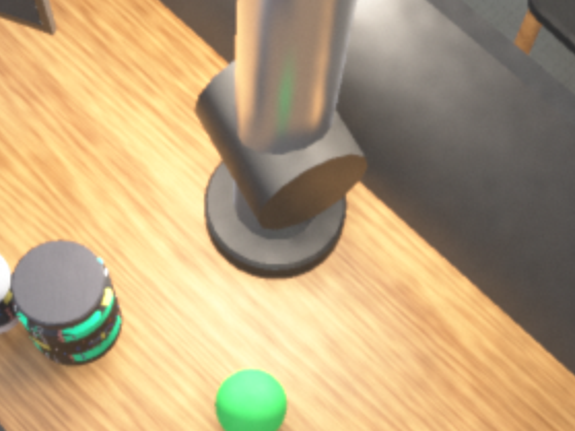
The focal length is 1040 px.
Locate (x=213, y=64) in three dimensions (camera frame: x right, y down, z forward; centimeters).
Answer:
(-7.9, -16.0, 113.6)

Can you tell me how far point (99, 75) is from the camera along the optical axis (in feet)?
3.69

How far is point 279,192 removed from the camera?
86.1cm

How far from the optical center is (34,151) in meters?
1.08

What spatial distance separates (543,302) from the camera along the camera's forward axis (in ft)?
3.13

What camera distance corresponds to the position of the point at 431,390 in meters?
1.00

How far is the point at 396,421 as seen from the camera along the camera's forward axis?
3.220 feet

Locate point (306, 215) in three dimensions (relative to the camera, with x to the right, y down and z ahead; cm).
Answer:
(1.7, 0.0, 93.6)

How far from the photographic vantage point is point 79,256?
914 mm

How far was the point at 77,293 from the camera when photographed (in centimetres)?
90.0

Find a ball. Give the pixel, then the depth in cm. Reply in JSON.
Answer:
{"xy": [250, 405], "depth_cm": 91.6}

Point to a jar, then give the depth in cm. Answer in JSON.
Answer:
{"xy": [66, 302], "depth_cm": 89.6}
